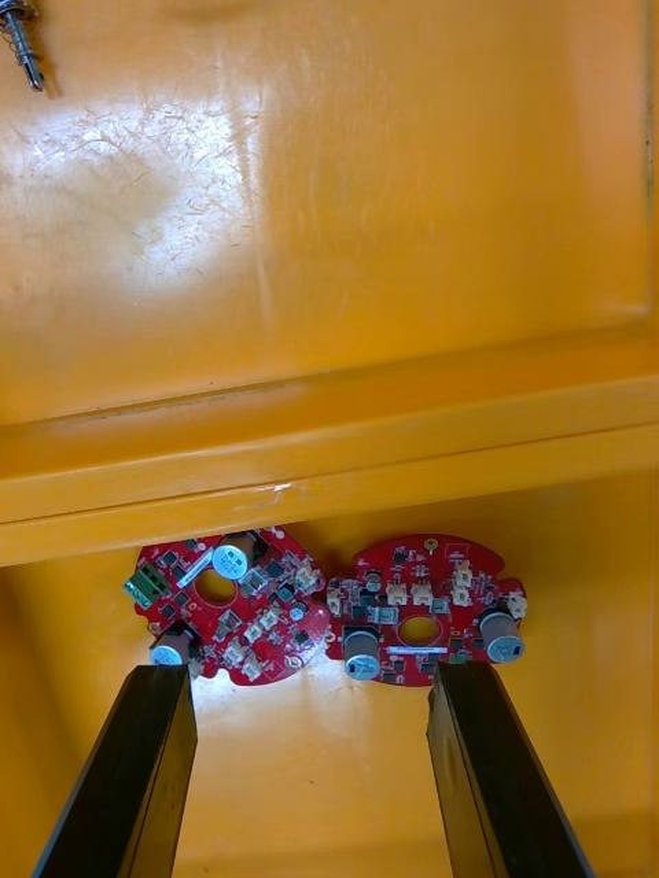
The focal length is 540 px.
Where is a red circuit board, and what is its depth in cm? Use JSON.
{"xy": [453, 583], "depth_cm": 23.9}
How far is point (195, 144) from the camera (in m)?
0.202
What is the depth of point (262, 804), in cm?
29.2
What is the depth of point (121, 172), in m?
0.205
